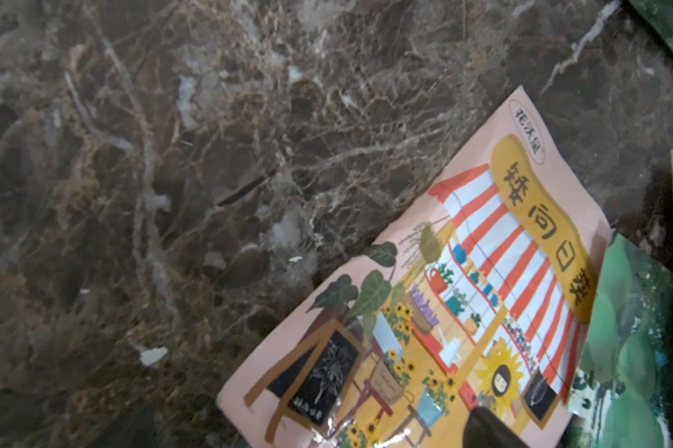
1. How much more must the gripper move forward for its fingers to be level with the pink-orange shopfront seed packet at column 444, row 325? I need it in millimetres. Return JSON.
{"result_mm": 41}
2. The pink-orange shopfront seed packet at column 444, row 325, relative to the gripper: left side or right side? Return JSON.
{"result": "right"}
